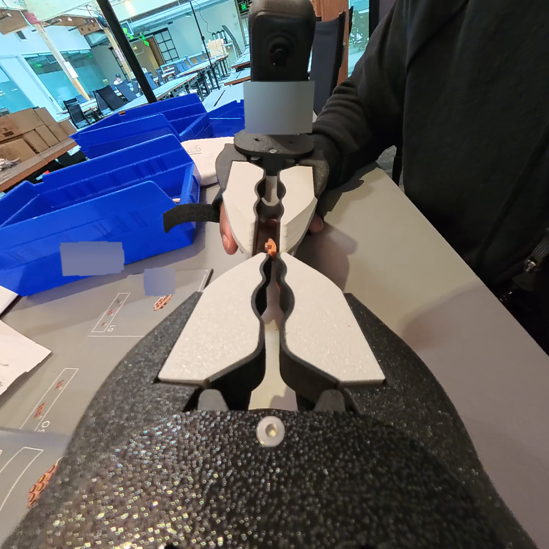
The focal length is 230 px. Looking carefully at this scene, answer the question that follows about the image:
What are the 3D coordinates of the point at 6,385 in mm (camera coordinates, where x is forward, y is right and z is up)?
(230, -268, -110)

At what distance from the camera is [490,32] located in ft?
0.518

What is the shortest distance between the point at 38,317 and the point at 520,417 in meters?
0.485

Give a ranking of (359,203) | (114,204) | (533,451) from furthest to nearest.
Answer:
(359,203) → (114,204) → (533,451)

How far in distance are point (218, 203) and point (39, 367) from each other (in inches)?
10.20

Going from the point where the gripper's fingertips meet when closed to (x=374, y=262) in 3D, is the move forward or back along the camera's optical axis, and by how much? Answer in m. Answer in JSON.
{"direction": "forward", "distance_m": 0.098}

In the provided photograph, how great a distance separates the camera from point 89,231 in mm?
286

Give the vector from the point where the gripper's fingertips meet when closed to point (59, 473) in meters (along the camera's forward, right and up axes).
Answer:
(-0.097, -0.042, -0.051)

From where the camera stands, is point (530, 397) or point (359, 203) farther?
point (359, 203)

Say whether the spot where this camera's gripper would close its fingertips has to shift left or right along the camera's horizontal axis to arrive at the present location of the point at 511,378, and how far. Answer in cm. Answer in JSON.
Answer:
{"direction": "right", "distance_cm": 15.4}

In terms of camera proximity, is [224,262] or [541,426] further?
[224,262]

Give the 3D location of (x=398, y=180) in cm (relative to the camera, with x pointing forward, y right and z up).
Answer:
(61.0, 32.8, 24.9)

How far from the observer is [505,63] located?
0.153 meters

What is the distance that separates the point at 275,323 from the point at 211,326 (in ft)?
0.467

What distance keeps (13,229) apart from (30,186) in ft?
0.734

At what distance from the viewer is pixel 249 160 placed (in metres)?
0.200

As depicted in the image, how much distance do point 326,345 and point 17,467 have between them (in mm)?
215

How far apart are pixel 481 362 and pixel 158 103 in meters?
0.898

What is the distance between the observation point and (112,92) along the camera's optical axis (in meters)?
3.640

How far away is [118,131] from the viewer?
554 millimetres

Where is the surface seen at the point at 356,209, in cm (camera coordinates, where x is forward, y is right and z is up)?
(30.8, 11.0, 8.7)

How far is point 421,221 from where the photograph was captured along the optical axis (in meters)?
0.265

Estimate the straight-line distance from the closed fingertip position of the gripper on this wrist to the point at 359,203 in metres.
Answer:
0.226

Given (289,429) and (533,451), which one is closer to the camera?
(289,429)

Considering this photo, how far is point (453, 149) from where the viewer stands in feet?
0.675

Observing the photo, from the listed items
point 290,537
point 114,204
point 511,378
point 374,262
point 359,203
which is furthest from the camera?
point 359,203

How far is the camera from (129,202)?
26.9cm
